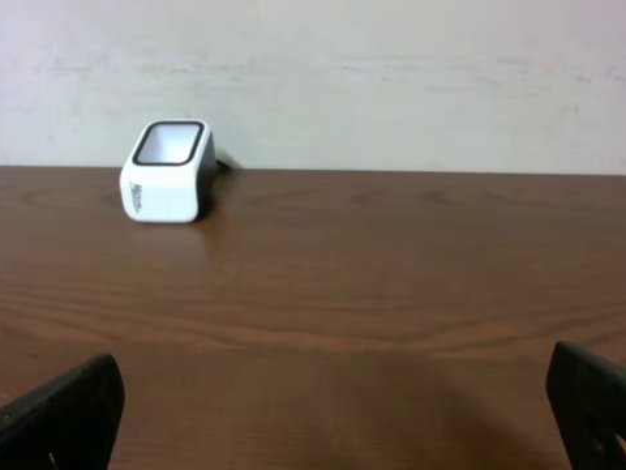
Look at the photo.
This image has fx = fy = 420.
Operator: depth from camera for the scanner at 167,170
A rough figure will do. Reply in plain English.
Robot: Along the camera's viewing axis, the scanner at 167,170 is 47 cm out.
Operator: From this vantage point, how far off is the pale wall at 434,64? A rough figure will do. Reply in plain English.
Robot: The distance from the camera to the pale wall at 434,64 is 52 cm.
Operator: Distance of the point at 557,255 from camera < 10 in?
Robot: No
